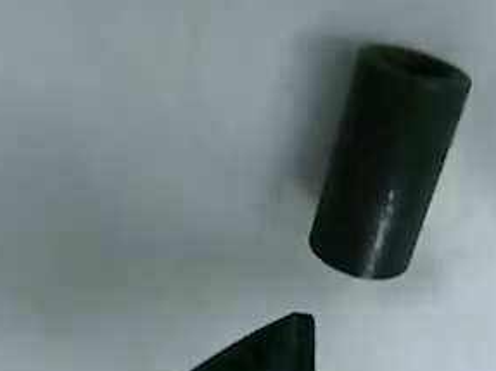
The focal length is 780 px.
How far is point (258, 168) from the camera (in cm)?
15.3
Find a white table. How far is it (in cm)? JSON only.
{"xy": [6, 25], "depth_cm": 14.2}
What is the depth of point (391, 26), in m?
0.138
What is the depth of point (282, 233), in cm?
16.0
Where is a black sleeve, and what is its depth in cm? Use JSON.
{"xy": [389, 161], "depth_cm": 13.4}
